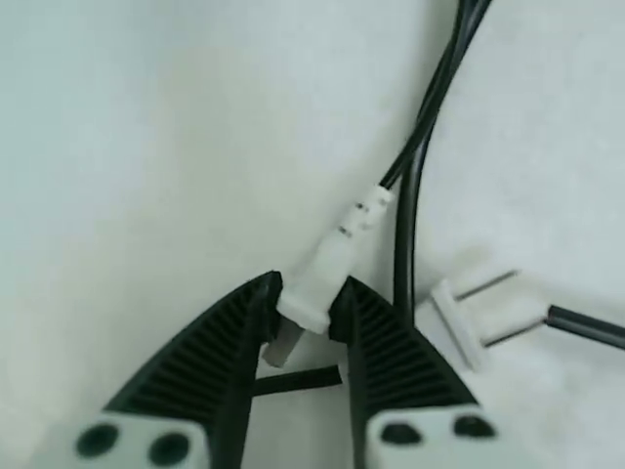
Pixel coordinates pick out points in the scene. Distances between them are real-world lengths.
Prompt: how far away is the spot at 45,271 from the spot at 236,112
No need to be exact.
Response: Around 4 inches

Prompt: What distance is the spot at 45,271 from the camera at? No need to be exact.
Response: Around 7 inches

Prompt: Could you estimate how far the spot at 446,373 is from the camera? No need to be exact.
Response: Around 4 inches

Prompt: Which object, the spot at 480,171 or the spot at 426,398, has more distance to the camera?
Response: The spot at 480,171

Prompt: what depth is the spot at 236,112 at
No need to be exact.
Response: Around 6 inches

